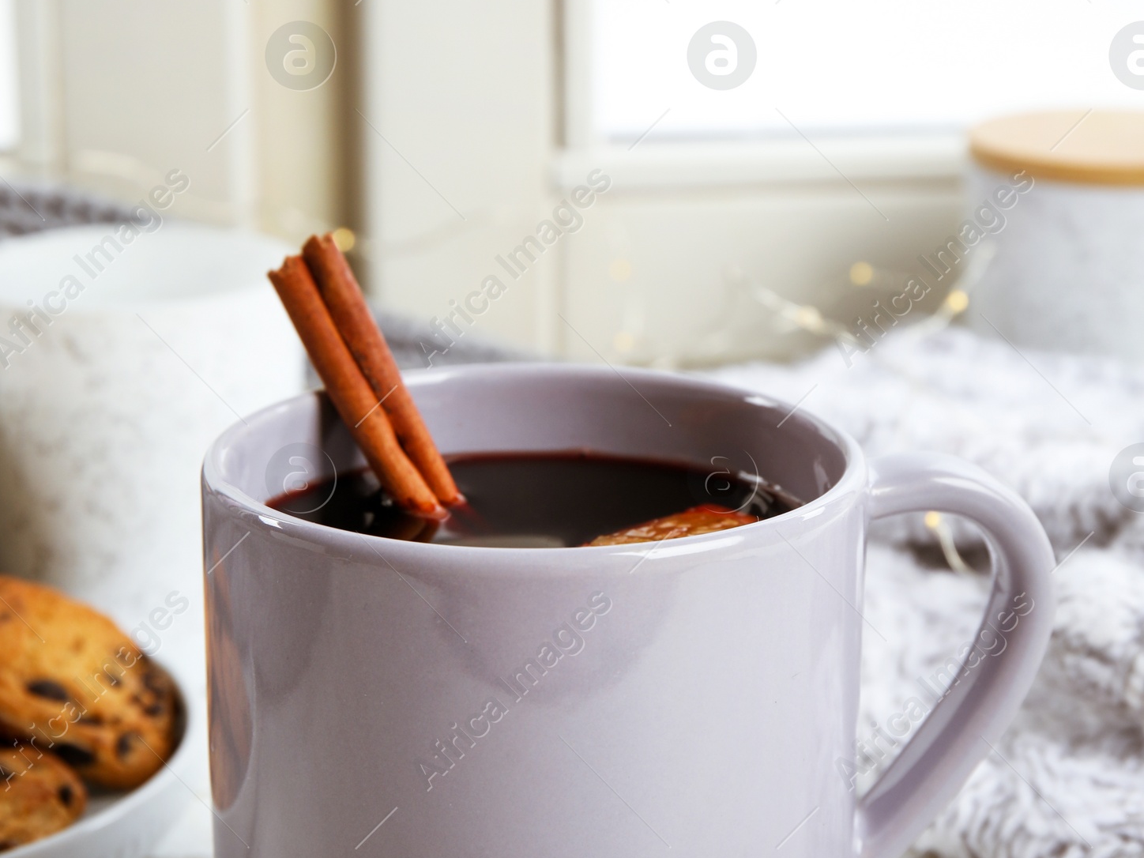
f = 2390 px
1. need distance the chocolate chip cookie at 57,679 to the mug rim at 519,554
Round it.
The straight-line distance between the chocolate chip cookie at 57,679 and the mug rim at 519,554 is 13 centimetres.
2. need distance the lilac ceramic mug at 568,765 to the cinnamon stick at 377,363
Round it.
The straight-line distance between the lilac ceramic mug at 568,765 and the cinnamon stick at 377,363 is 8 centimetres.
3. need distance the dark red mulled wine at 546,501 to the spot at 560,230
Round it.
The straight-line distance between the dark red mulled wine at 546,501 and the spot at 560,230 is 25 centimetres.
4. need distance the spot at 675,452 to the spot at 985,212
Round it.
The straight-line distance between the spot at 675,452 and the spot at 985,212 is 22 centimetres.
5. Quick one: the dark red mulled wine at 546,501 nearer the lens than the mug rim at 519,554? Answer yes or no.
No.
6. How far off is the chocolate chip cookie at 57,679 from whoever took this picture? Round it.
The estimated depth of the chocolate chip cookie at 57,679 from the camera is 41 centimetres.
7. Give the depth of the cinnamon stick at 377,363 relative to the camera. Round it.
The depth of the cinnamon stick at 377,363 is 38 centimetres.
8. How far off is the lilac ceramic mug at 568,765 from whoever took this picture? Round it.
From where the picture was taken, the lilac ceramic mug at 568,765 is about 32 centimetres away.
